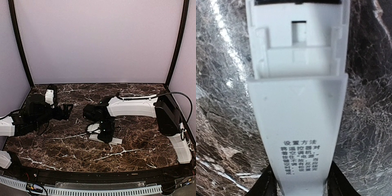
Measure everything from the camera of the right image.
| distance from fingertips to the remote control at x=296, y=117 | 0.066 metres |
